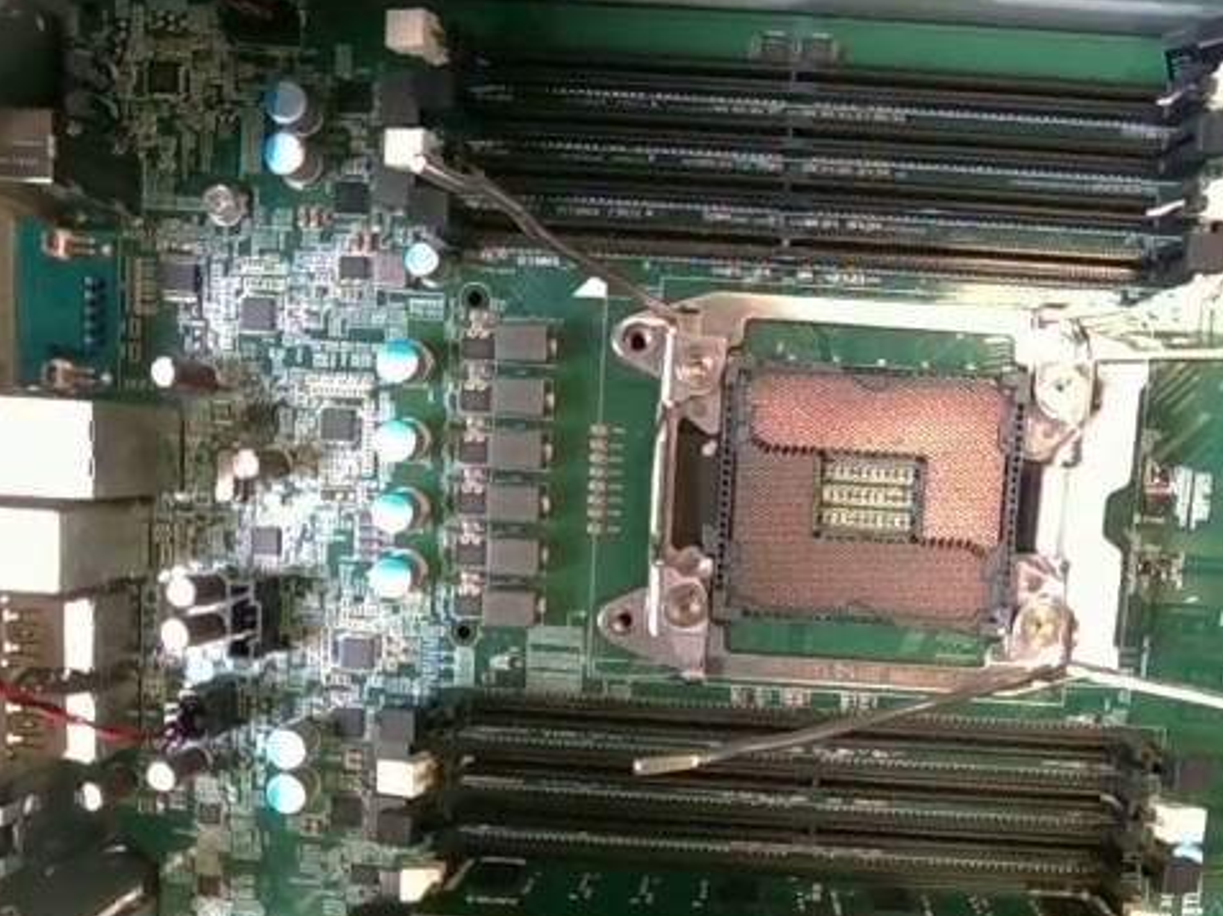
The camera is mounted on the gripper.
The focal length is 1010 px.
With scissors working down from the picture's top, which of the ram at (680, 899) or the bare CPU socket at (855, 496) do they reach first?

The bare CPU socket.

In a right-to-left scan of the image, is the bare CPU socket at (855, 496) met before or after the midpoint?

Before.

